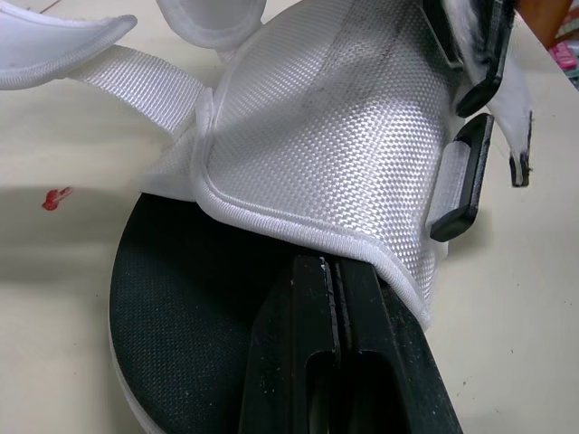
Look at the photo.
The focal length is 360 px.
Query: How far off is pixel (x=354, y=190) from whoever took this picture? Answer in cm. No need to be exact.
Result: 8cm
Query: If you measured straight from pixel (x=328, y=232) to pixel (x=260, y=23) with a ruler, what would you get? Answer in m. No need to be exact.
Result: 0.09m
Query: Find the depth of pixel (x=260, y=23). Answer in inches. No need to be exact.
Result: 5in
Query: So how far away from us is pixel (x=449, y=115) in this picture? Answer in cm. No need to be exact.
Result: 10cm
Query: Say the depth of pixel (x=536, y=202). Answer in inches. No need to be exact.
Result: 6in
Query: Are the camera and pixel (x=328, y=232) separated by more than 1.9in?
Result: yes
